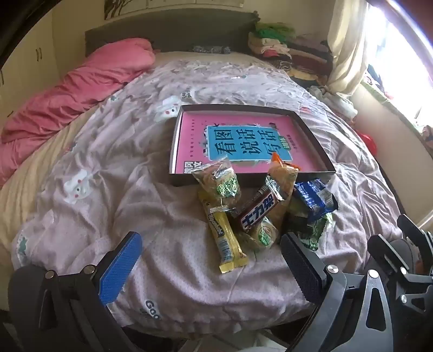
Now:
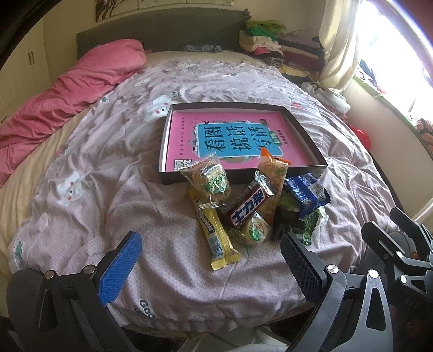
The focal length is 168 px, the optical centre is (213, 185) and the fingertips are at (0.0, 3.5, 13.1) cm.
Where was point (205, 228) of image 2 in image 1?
[214, 231]
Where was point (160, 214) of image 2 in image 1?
[170, 215]
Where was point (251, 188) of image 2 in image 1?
[262, 193]
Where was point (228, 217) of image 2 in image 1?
[238, 221]
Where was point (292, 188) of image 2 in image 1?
[301, 194]
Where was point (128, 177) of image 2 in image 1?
[137, 178]
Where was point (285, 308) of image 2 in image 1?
[289, 311]
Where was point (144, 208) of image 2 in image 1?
[154, 209]
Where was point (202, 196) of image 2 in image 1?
[213, 199]
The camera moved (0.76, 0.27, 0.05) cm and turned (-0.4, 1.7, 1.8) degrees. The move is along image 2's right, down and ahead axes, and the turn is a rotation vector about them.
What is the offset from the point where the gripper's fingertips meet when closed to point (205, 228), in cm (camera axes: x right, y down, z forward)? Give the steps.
Same point in image 1: (214, 231)
Lens distortion: small
Corrected for the turn = (214, 231) rotated by (0.4, -1.7, -1.8) degrees = (210, 230)
Shift in x = 210 - 205 = 5 px, too small to triangulate
Depth by eye ≈ 20.6 cm
Right of the camera = (x - centre x) · depth / focal length = (205 - 213) · 20.6 / 168 = -1.0 cm
Down from the camera = (y - centre y) · depth / focal length = (228 - 185) · 20.6 / 168 = 5.3 cm
Offset = (right, down, depth) - fingertips = (-1.0, 5.3, 20.6) - (0.0, 3.5, 13.1) = (-1.0, 1.8, 7.5) cm
Between the fingers? no
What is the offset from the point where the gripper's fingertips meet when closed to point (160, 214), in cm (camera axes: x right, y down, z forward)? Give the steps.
Same point in image 1: (170, 215)
Lens distortion: small
Corrected for the turn = (170, 215) rotated by (0.4, -1.7, -1.8) degrees = (166, 215)
Shift in x = 166 - 160 = 6 px, too small to triangulate
Depth by eye ≈ 20.4 cm
Right of the camera ≈ -6.7 cm
Down from the camera ≈ 3.6 cm
Offset = (right, down, depth) - fingertips = (-6.7, 3.6, 20.4) - (0.0, 3.5, 13.1) = (-6.7, 0.1, 7.3) cm
Between the fingers? no
